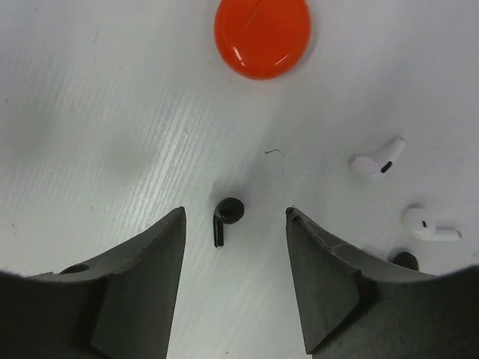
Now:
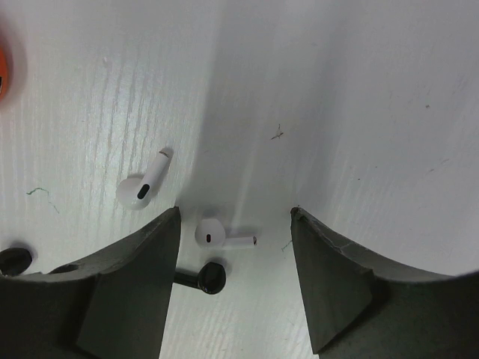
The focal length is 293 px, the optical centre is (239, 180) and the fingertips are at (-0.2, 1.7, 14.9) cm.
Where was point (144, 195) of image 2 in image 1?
[385, 170]
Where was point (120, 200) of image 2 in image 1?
[356, 171]
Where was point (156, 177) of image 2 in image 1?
[396, 158]
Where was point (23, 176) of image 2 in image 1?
[271, 135]
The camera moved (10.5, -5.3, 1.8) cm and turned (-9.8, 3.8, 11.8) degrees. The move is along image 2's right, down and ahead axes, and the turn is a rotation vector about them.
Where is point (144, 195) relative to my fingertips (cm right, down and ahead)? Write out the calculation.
In image 1: (385, 170)
Lens distortion: small
Without the rotation = (385, 170) rotated by (9.8, -3.8, -11.8) degrees = (355, 92)
Disparity in x = 355 - 144 = 211 px
Pixels from centre = 355 - 239 = 116 px
Depth = (focal length × move right - pixels from centre × move ahead) / disparity = (293 × 10.5 - 116 × 1.8) / 211 = (3076.5 - 208.8) / 211 = 2867.7 / 211 = 13.6 cm
Right of the camera = (x - centre x) × depth / focal length = (144 - 239) × 13.6 / 293 = -4.4 cm
Down from the camera = (y - centre y) × depth / focal length = (195 - 180) × 13.6 / 293 = 0.7 cm
From the fingertips = (right, down, depth) - fingertips = (-4.4, 0.7, 13.6) - (-0.2, 1.7, 14.9) = (-4.2, -1.0, -1.3) cm
Between the fingers? maybe
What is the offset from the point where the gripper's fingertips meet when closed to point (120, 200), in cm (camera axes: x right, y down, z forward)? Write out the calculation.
In image 1: (356, 171)
Lens distortion: small
Without the rotation = (356, 171) rotated by (9.8, -3.8, -11.8) degrees = (327, 99)
Disparity in x = 327 - 120 = 207 px
Pixels from centre = 327 - 239 = 88 px
Depth = (focal length × move right - pixels from centre × move ahead) / disparity = (293 × 10.5 - 88 × 1.8) / 207 = (3076.5 - 158.4) / 207 = 2918.1 / 207 = 14.1 cm
Right of the camera = (x - centre x) × depth / focal length = (120 - 239) × 14.1 / 293 = -5.7 cm
Down from the camera = (y - centre y) × depth / focal length = (200 - 180) × 14.1 / 293 = 1.0 cm
From the fingertips = (right, down, depth) - fingertips = (-5.7, 1.0, 14.1) - (-0.2, 1.7, 14.9) = (-5.5, -0.7, -0.8) cm
Between the fingers? no
